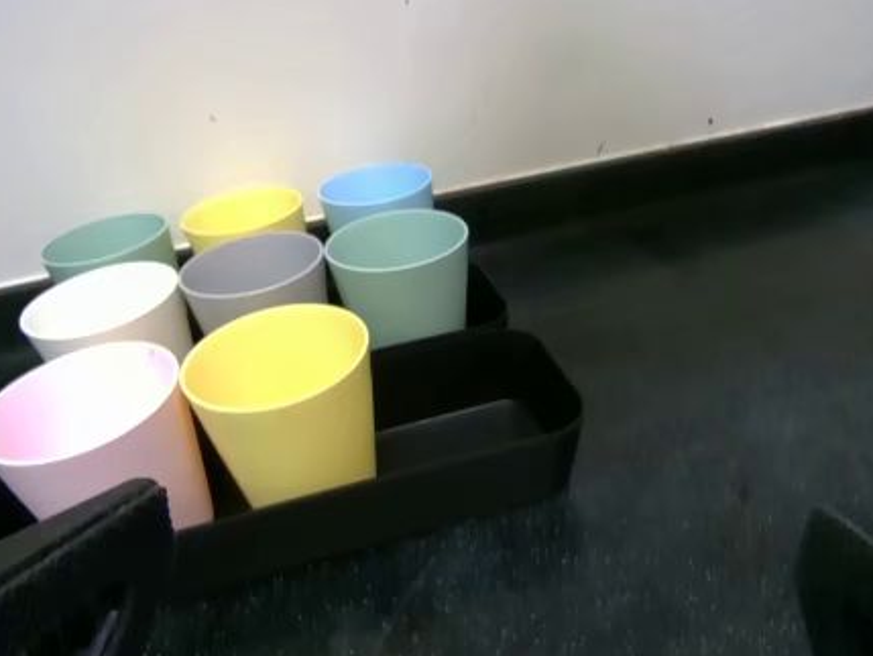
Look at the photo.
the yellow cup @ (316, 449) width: 0.063 m.
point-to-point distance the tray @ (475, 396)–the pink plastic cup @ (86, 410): 0.182 m.
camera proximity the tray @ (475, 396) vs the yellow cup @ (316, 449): The yellow cup.
